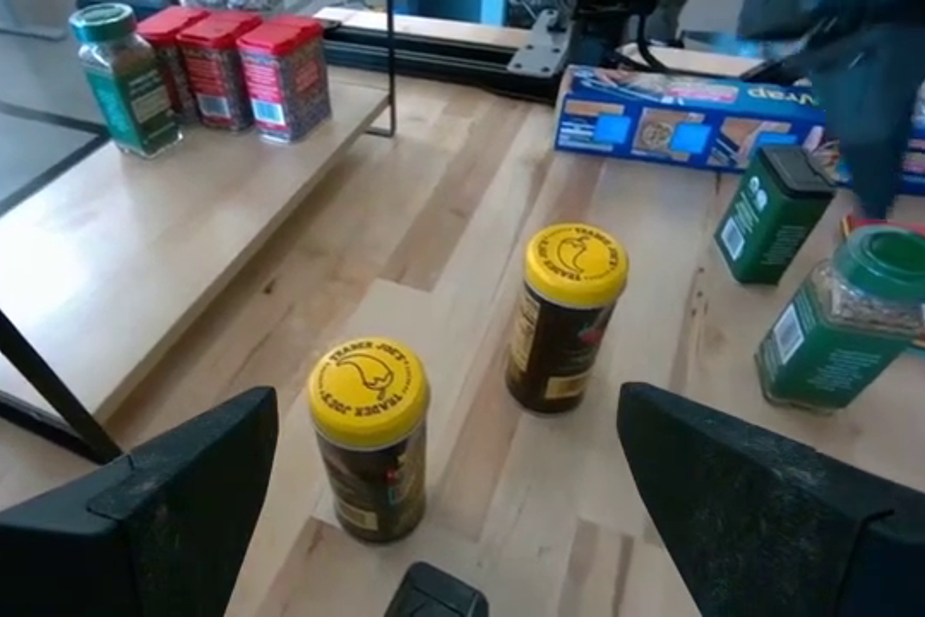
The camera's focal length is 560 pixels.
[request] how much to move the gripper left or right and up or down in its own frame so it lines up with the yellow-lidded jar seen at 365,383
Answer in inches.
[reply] Left 0.8 inches / down 1.7 inches
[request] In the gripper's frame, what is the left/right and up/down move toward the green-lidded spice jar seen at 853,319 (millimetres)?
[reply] Right 218 millimetres / down 40 millimetres
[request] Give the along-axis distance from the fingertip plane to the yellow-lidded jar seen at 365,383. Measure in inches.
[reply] ~3.9 inches
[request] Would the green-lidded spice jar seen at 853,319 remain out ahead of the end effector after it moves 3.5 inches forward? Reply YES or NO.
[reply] YES
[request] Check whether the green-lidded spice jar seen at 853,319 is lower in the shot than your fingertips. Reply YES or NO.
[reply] NO
